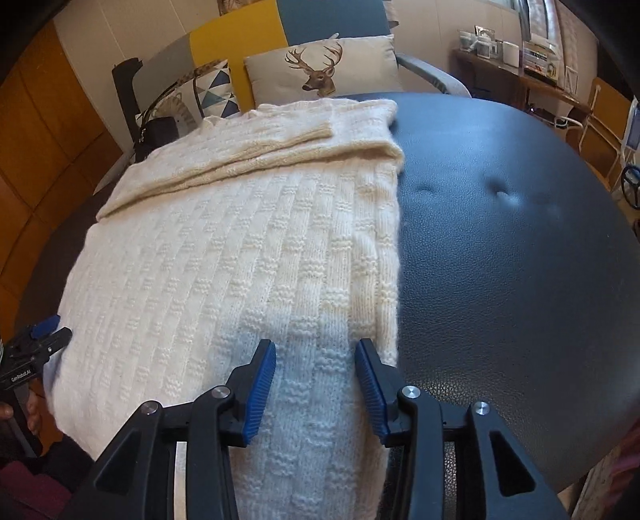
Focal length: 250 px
Q1. the sleeve at column 260, row 148 or the dark padded bench at column 499, row 259 nearer to camera
A1. The dark padded bench.

Q2. camera to the deer cushion at column 320, row 68 distance pls
A2. 55.2 centimeters.

Q3. What's the camera depth reading for point column 338, row 219?
A3. 16.7 centimeters.

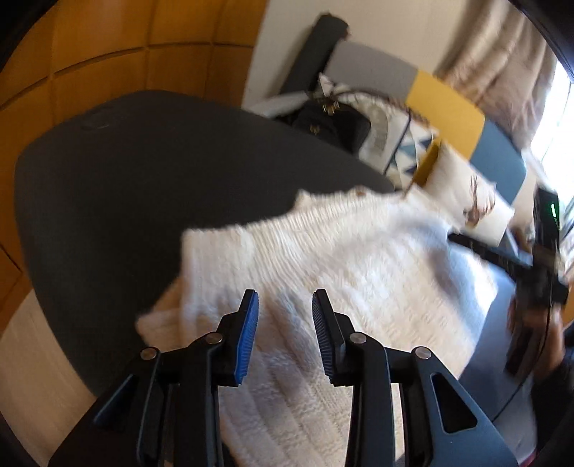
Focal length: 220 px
Q4. the white knit sweater at column 359, row 258 or the dark grey table at column 125, row 179 nearer to camera
A4. The white knit sweater.

Q5. camera to point column 232, row 201 distance pls
A5. 27.8 centimeters.

Q6. What's the camera depth reading for point column 390, row 167?
A6. 72.5 centimeters.

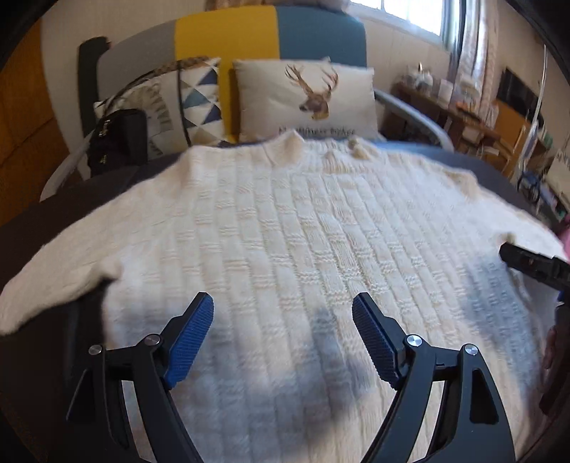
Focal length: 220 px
Q7. point column 368, row 401 or the triangle-pattern cushion at column 185, row 103 nearer to camera
A7. Point column 368, row 401.

Q8. camera to point column 229, row 190 distance pls
A8. 21.5 centimeters.

Q9. What's the camera depth reading for point column 381, row 307?
A9. 13.7 centimeters.

